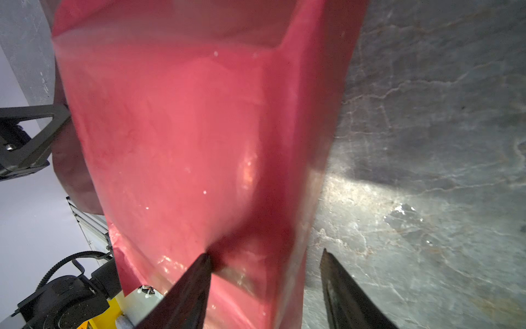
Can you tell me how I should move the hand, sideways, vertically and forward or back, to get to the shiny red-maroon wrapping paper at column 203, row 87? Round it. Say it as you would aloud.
two centimetres to the left, then eight centimetres up, then zero centimetres back
